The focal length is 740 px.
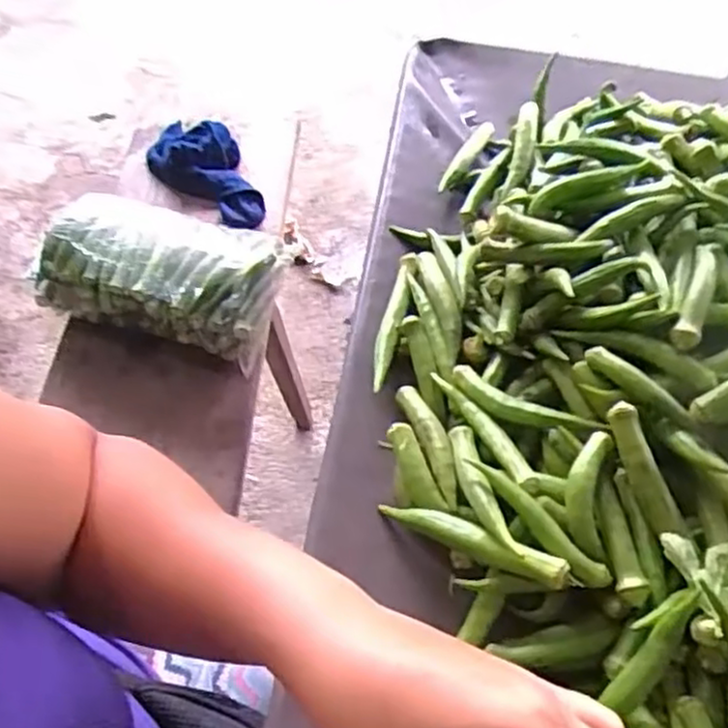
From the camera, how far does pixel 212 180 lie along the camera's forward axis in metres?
1.050

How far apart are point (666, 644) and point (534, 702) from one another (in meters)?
0.206

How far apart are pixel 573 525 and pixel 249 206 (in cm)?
70.4

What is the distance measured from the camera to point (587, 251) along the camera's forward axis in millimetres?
544

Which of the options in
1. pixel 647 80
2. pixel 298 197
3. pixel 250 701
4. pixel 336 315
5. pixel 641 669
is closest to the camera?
pixel 641 669

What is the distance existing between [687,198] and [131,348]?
0.662 m

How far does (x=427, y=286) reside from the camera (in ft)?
1.991

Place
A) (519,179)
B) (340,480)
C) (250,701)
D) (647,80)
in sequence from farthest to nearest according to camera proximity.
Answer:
(647,80) > (519,179) > (250,701) > (340,480)

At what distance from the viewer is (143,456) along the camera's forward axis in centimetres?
40.3

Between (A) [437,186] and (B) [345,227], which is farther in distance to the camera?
(B) [345,227]

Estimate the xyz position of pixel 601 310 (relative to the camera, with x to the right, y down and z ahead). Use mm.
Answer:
(169, -38, 529)

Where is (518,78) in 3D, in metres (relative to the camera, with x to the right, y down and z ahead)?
(0.169, -0.312, 0.816)

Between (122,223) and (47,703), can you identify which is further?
(122,223)

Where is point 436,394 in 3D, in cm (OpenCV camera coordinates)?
(5.5, 2.4, 56.6)

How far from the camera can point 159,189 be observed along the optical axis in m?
1.073

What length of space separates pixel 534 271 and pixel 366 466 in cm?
19.0

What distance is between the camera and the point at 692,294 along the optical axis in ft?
1.647

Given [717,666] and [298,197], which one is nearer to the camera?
[717,666]

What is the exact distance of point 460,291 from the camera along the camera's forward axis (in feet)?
1.941

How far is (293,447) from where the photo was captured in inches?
54.49

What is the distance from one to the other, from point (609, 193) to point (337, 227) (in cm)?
113.3

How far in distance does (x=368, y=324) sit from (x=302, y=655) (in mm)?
371

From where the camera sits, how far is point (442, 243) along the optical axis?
65.7 centimetres
